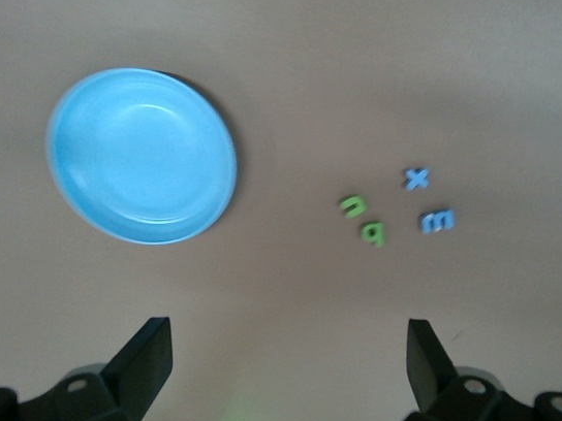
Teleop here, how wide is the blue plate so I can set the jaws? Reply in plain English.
20.1 cm or so.
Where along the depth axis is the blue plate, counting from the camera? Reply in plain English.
The camera is 45.0 cm from the blue plate.
